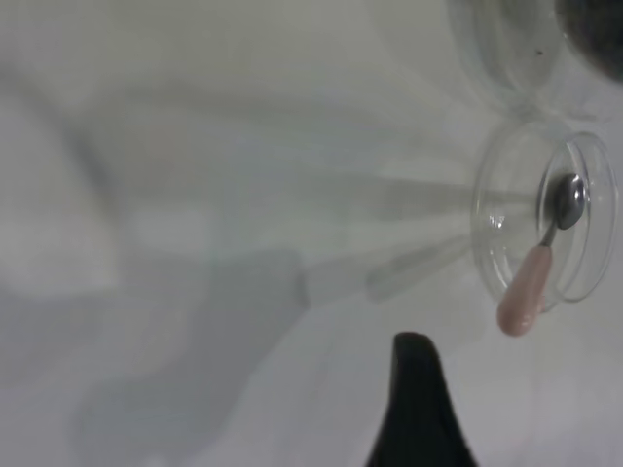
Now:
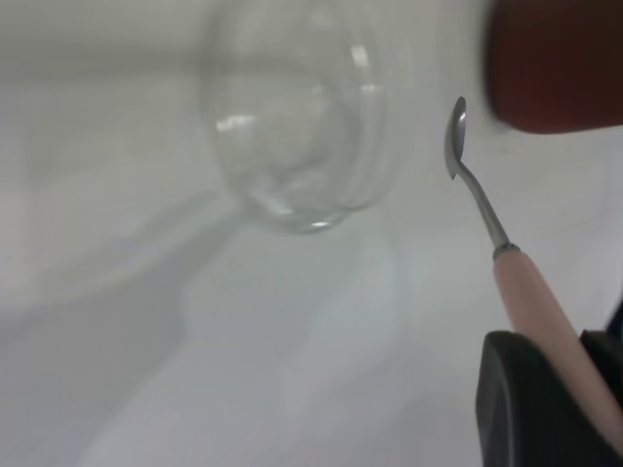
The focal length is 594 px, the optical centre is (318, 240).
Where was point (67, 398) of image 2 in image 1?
[357, 379]
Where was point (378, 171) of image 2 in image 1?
[578, 277]
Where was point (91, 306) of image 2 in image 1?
[382, 319]
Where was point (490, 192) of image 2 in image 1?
out of view
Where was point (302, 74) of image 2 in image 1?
[538, 188]
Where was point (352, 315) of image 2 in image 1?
[538, 394]
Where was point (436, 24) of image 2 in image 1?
out of view
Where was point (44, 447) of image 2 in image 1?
[338, 408]
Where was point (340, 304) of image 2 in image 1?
[531, 380]
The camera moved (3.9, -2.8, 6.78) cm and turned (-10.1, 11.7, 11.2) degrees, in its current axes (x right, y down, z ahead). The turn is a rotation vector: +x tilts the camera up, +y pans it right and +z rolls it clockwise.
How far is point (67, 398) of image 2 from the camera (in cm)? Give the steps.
Same point in image 1: (357, 379)
Lens distortion: small
Corrected for the turn = (357, 379) rotated by (10.1, -11.7, -11.2) degrees = (252, 274)
Disparity in x = 252 - 67 = 185 px
Pixels from centre = 252 - 318 = -66 px
Depth = (focal length × move right - pixels from centre × move ahead) / disparity = (594 × 3.9 - (-66) × 6.78) / 185 = (2316.6 - (-447.48)) / 185 = 2764.08 / 185 = 14.9 cm
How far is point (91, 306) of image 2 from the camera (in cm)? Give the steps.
Same point in image 1: (382, 319)
Lens distortion: small
Corrected for the turn = (382, 319) rotated by (10.1, -11.7, -11.2) degrees = (265, 212)
Disparity in x = 265 - 91 = 174 px
Pixels from centre = 265 - 318 = -53 px
Depth = (focal length × move right - pixels from centre × move ahead) / disparity = (594 × 3.9 - (-53) × 6.78) / 174 = (2316.6 - (-359.34)) / 174 = 2675.94 / 174 = 15.4 cm
